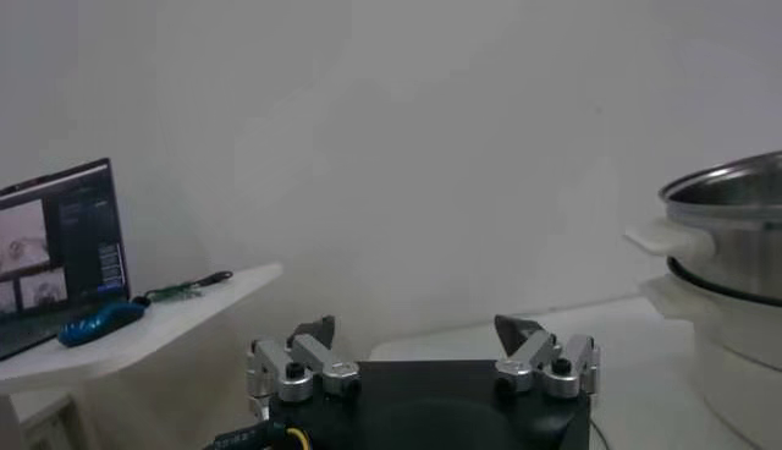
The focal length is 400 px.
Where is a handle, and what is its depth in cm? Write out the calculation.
Location: (664, 237)
Opposite edges: (626, 231), (715, 245)
Size in pixels = √((715 - 626)² + (245 - 231)²) = 90 px
True size ≈ 8.1 cm
Distance = focal length · true size / size in pixels = 400 · 8.1 / 90 = 36.0 cm
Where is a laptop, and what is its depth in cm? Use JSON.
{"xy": [64, 272], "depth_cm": 69.8}
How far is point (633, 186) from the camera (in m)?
0.656
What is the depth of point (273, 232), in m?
0.788
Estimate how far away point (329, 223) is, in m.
0.762
